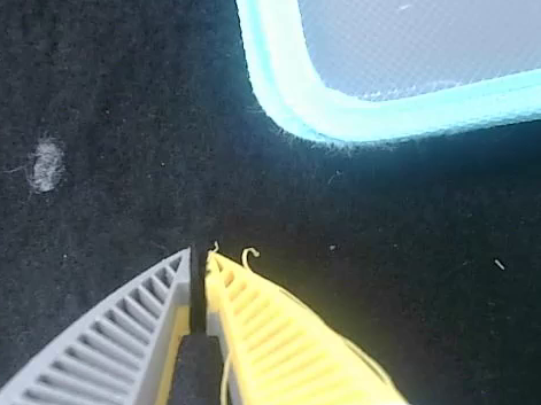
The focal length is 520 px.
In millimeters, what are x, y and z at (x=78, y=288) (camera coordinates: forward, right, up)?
(143, -53, -24)

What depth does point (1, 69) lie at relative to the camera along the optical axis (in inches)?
5.91

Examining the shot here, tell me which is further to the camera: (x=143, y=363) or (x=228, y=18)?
(x=228, y=18)

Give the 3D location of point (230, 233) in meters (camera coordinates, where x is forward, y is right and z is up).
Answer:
(0.144, -0.011, -0.009)

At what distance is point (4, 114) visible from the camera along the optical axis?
0.486 feet

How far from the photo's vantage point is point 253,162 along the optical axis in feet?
0.481

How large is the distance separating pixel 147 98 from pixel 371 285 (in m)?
0.082

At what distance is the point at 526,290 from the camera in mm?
142

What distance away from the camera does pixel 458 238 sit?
0.472 feet

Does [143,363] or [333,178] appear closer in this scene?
[143,363]

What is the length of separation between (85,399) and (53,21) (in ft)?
0.379

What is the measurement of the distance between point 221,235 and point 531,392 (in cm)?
9.0

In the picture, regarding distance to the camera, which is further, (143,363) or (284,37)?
(284,37)

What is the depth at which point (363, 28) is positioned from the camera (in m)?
0.152

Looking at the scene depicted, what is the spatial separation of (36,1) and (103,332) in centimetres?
10.8

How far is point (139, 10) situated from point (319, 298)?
0.321 feet

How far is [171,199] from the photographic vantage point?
0.145 m

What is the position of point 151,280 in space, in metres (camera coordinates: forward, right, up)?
(0.115, -0.026, -0.017)

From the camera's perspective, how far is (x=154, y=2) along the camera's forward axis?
0.498 ft

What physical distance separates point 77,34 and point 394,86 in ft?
0.307

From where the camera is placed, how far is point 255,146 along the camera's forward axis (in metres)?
0.147
